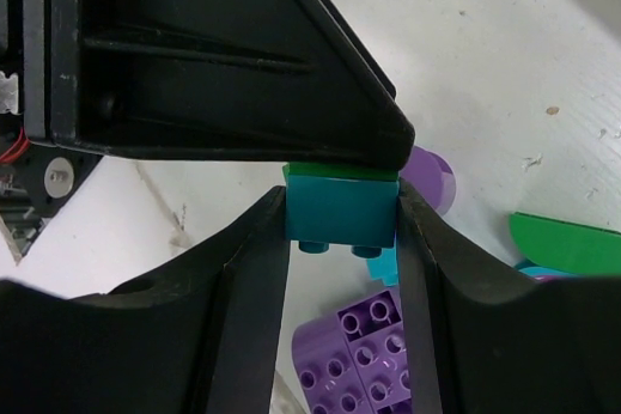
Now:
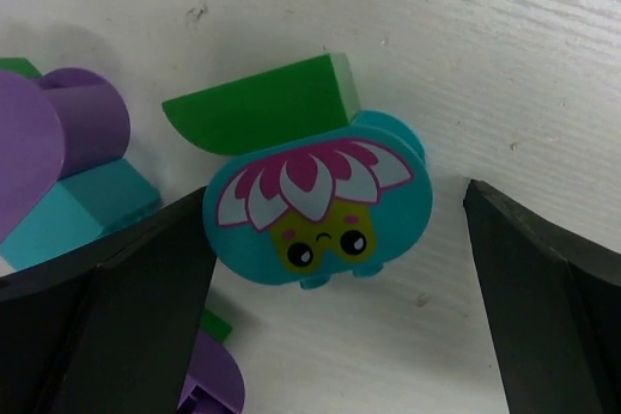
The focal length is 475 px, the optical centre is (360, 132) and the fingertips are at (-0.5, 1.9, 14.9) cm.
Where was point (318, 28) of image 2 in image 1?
[609, 208]
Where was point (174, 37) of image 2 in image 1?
[509, 168]
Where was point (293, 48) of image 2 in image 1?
[585, 212]
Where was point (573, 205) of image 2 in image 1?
out of view
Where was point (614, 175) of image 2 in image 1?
out of view
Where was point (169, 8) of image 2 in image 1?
[515, 151]
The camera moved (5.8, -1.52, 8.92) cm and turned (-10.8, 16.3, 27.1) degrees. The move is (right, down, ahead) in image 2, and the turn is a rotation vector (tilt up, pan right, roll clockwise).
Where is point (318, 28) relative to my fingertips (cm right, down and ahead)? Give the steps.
Same point in image 1: (609, 208)
Lens distortion: small
Without the rotation = (609, 208) rotated by (10.8, -16.3, -27.1) degrees = (447, 37)
Shift in x = 447 - 318 = 129 px
Pixels from centre = 447 - 360 = 87 px
Depth = (focal length * move right - pixels from centre * move ahead) / shift = (475 * 5.8 - 87 * 8.92) / 129 = (2755 - 776.04) / 129 = 1978.96 / 129 = 15.3 cm
Right of the camera = (x - centre x) * depth / focal length = (318 - 360) * 15.3 / 475 = -1.4 cm
Down from the camera = (y - centre y) * depth / focal length = (28 - 132) * 15.3 / 475 = -3.3 cm
From the fingertips = (right, down, depth) - fingertips = (-1.4, -3.3, 15.3) - (-0.5, 1.9, 14.9) = (-0.9, -5.2, 0.4) cm
Would the fingertips close on that exact spot? no
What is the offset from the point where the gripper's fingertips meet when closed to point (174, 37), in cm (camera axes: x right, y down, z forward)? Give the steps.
Same point in image 1: (509, 168)
Lens distortion: small
Without the rotation = (509, 168) rotated by (10.8, -16.3, -27.1) degrees = (354, 42)
Shift in x = 354 - 174 = 180 px
Pixels from centre = 354 - 360 = -6 px
Depth = (focal length * move right - pixels from centre * move ahead) / shift = (475 * 5.8 - (-6) * 8.92) / 180 = (2755 - (-53.52)) / 180 = 2808.52 / 180 = 15.6 cm
Right of the camera = (x - centre x) * depth / focal length = (174 - 360) * 15.6 / 475 = -6.1 cm
Down from the camera = (y - centre y) * depth / focal length = (37 - 132) * 15.6 / 475 = -3.1 cm
From the fingertips = (right, down, depth) - fingertips = (-6.1, -3.1, 15.6) - (-0.5, 1.9, 14.9) = (-5.6, -5.0, 0.7) cm
Would the fingertips close on that exact spot? no
